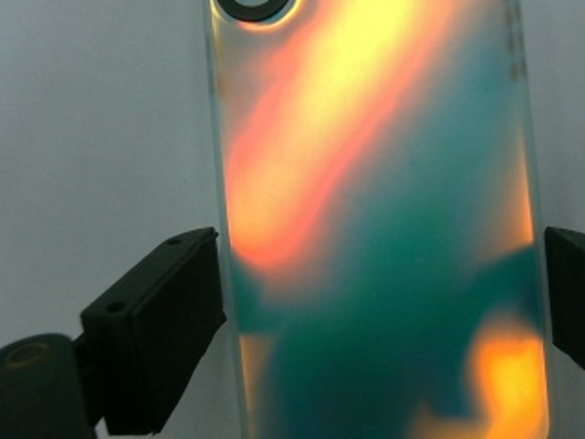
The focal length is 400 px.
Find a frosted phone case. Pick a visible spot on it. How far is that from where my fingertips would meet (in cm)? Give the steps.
Where the fingertips would meet: at (379, 245), depth ≈ 11.4 cm
Frosted phone case: at (373, 152), depth ≈ 8.4 cm
Ahead = object depth - fingertip depth = 8.4 - 11.4 = -3.0 cm
Right of the fingertips ≈ -0.4 cm
Down from the fingertips ≈ -2.2 cm
Total distance = √(ahead² + right² + down²) = √((-3.0)² + (-0.4)² + (-2.2)²) = 3.7 cm
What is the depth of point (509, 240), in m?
0.084
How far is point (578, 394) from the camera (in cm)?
9.0
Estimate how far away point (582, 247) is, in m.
0.074
